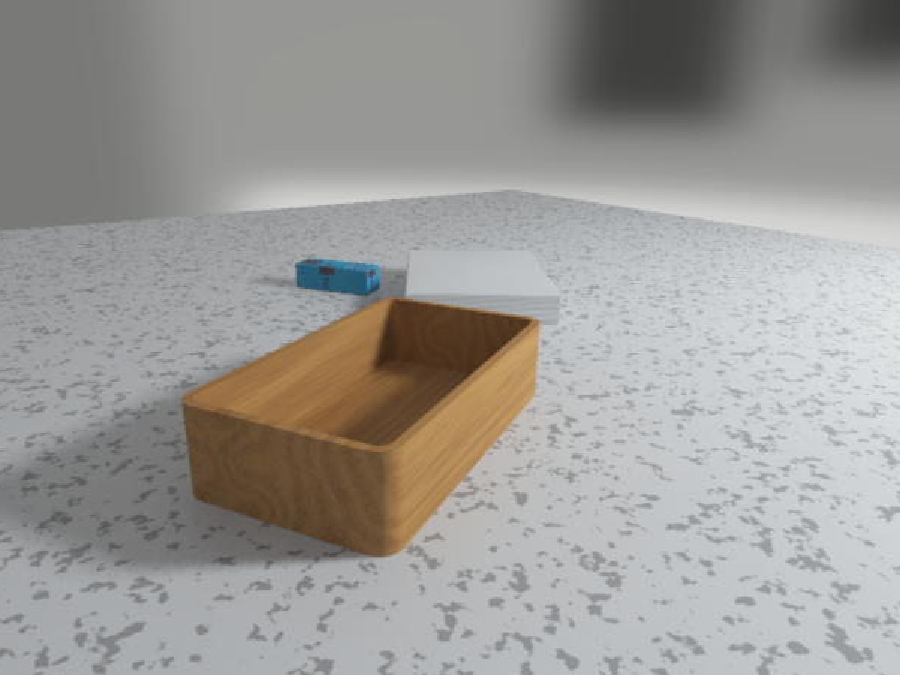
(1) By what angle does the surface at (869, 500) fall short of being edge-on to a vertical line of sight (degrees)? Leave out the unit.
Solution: 90
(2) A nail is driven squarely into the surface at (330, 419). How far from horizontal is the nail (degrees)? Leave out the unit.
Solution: 90
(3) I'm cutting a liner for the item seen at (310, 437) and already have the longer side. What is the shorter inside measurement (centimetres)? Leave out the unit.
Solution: 7.8
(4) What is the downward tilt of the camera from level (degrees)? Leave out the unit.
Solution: 19
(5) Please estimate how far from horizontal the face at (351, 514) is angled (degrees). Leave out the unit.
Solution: 90
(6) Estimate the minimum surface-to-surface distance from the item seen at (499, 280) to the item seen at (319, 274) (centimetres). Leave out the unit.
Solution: 2.1
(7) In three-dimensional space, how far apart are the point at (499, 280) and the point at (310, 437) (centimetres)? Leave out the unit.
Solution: 28.5
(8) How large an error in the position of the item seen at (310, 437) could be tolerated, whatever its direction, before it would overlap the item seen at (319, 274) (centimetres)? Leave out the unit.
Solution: 13.9
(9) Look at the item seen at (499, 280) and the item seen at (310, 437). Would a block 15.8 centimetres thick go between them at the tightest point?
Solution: no
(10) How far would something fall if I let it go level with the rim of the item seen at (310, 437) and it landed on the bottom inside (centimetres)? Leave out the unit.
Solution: 3.4
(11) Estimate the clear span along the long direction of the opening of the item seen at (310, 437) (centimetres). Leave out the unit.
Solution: 14.6
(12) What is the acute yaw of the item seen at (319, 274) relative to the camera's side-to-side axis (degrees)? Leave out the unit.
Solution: 20
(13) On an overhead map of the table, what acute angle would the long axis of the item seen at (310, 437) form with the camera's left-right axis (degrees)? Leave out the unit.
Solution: 66
